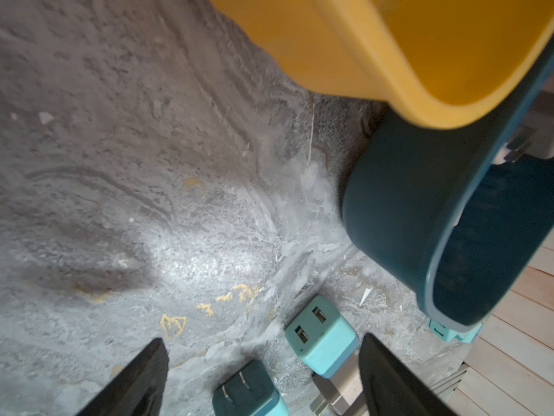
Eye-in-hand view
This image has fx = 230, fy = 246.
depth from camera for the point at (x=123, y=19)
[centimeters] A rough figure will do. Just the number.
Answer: 7
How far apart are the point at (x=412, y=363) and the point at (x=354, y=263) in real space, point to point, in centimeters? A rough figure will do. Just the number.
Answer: 29
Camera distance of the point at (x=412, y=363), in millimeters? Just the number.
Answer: 366
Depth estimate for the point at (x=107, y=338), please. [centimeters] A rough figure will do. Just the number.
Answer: 10
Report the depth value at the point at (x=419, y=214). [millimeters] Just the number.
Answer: 110
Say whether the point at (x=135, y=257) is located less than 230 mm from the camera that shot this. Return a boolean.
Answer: true
